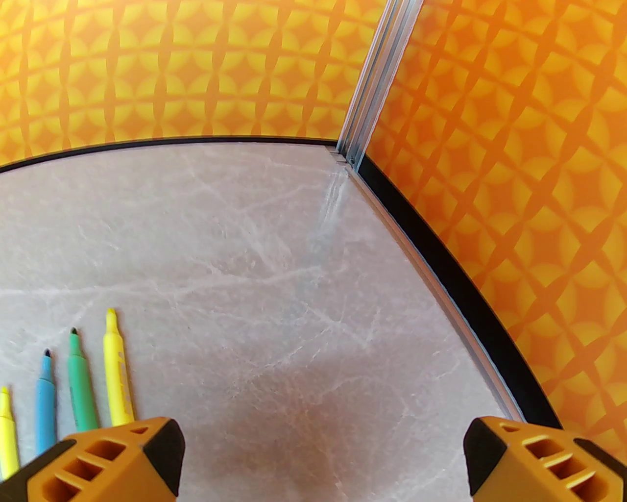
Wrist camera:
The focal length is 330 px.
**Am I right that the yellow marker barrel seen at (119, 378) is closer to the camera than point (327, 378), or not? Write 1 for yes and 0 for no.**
1

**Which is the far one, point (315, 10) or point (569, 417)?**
point (315, 10)

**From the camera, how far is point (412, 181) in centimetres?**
42.7 centimetres

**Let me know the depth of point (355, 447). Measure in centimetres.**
18.7 centimetres

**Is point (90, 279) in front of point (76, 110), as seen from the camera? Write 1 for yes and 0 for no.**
1

